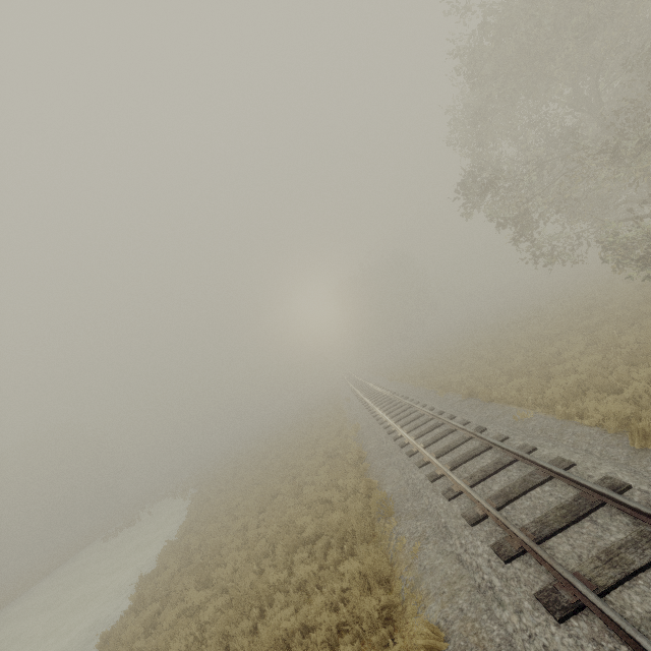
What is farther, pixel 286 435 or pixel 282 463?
pixel 286 435

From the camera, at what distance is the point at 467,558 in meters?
5.91

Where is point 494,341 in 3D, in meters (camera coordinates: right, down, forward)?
(12.40, 1.15, 23.83)

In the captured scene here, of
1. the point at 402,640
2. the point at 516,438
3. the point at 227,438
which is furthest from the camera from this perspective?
the point at 227,438

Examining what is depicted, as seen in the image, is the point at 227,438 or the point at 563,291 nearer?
the point at 563,291

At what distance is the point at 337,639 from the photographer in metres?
6.39

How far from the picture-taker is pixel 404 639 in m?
5.70

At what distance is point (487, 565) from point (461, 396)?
36.3 feet

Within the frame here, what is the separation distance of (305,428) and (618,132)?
28291 millimetres

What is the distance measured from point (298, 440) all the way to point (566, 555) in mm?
23579

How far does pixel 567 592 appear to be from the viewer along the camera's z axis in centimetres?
431

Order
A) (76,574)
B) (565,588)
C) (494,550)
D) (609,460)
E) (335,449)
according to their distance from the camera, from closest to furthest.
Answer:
1. (565,588)
2. (494,550)
3. (609,460)
4. (335,449)
5. (76,574)

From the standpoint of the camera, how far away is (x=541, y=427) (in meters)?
9.02

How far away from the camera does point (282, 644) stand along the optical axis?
23.5 feet

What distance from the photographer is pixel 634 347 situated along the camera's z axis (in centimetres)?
1107

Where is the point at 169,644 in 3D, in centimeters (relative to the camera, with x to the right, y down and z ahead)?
(-417, 853, 870)

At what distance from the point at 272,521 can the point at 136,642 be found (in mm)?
4906

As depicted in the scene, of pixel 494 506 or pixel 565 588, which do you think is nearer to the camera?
pixel 565 588

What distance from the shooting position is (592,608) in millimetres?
3965

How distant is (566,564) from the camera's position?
477 cm
